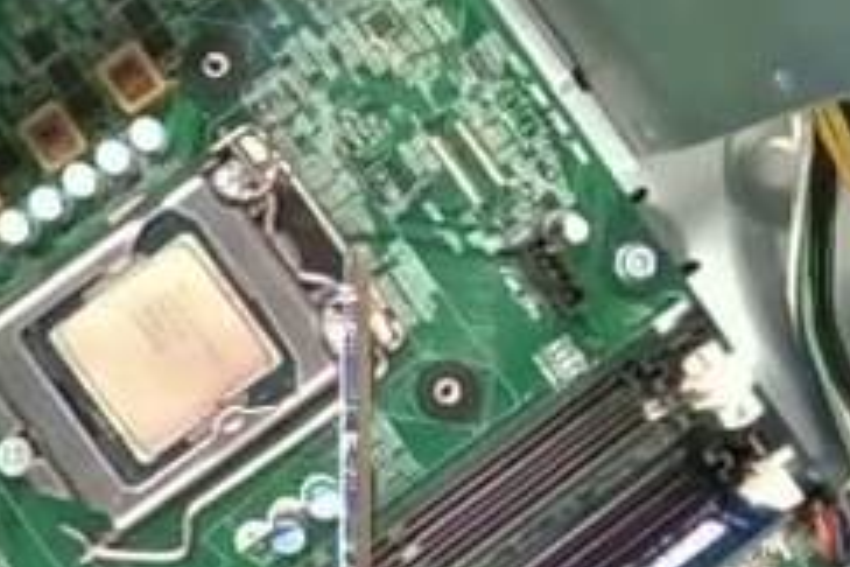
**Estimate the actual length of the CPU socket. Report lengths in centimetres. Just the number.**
6.7

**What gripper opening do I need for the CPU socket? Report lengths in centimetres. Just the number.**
4.7

